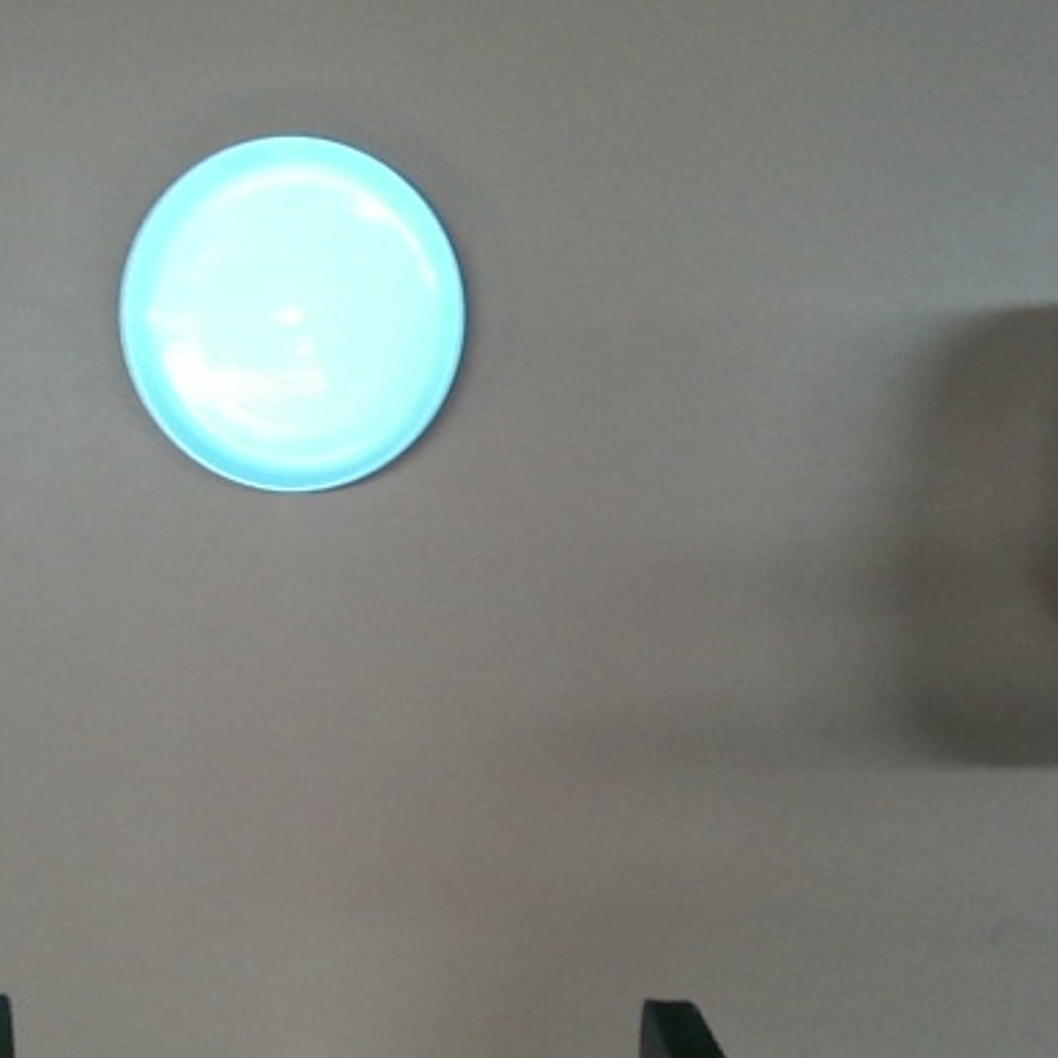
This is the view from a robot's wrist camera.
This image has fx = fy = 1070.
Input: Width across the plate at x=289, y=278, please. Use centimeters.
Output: About 18.7 cm.
